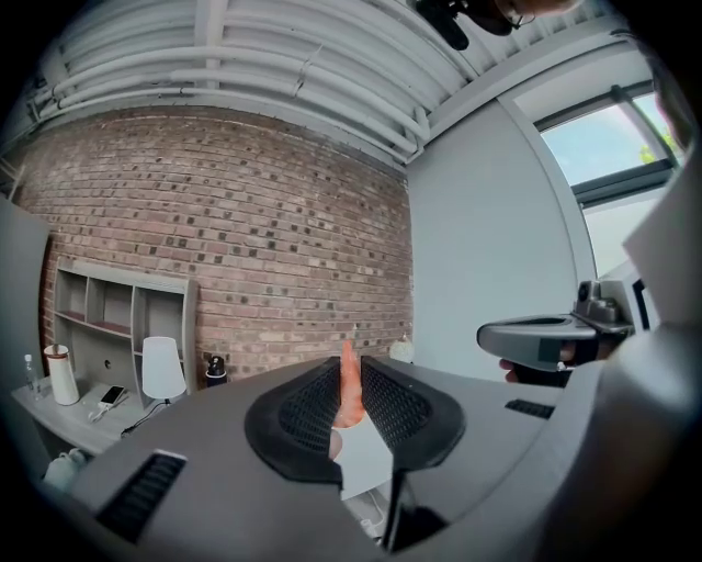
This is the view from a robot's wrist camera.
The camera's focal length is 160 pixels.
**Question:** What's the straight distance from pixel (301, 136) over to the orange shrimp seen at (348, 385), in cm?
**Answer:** 139.2cm.

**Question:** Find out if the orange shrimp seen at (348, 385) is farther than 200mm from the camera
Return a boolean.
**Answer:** False

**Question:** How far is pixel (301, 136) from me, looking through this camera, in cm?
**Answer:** 93.1cm.

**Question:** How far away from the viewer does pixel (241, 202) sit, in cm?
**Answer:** 73.3cm.

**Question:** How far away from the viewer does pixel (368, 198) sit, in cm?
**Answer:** 114.7cm.

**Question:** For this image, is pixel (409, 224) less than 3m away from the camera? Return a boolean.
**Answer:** True

